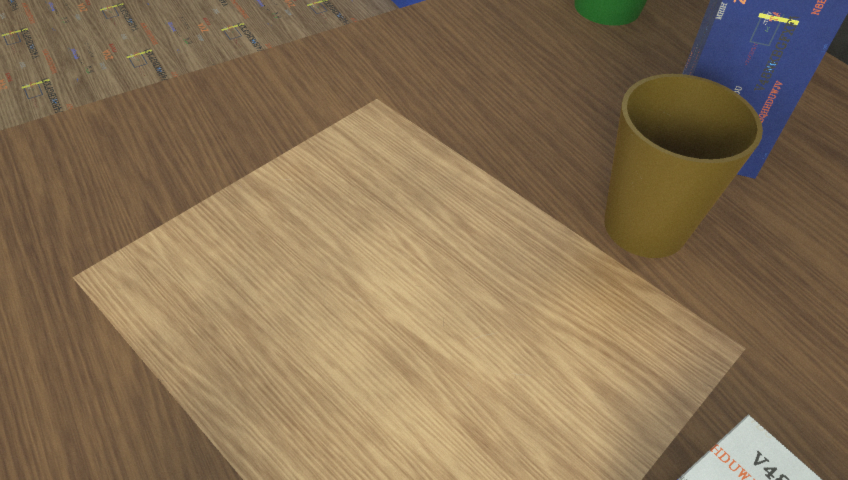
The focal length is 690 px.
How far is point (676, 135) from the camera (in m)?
0.451
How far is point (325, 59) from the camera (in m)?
0.590
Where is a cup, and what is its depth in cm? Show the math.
Position in the image: (666, 180)
Edge pixels: (607, 232), (718, 83)
Size in pixels = sqrt((718 - 607)**2 + (232 - 83)**2) = 186 px
Actual size ~ 11.5 cm
Distance from the camera = focal length * actual size / size in pixels = 690 * 11.5 / 186 = 42.7 cm
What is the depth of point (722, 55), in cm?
44.8
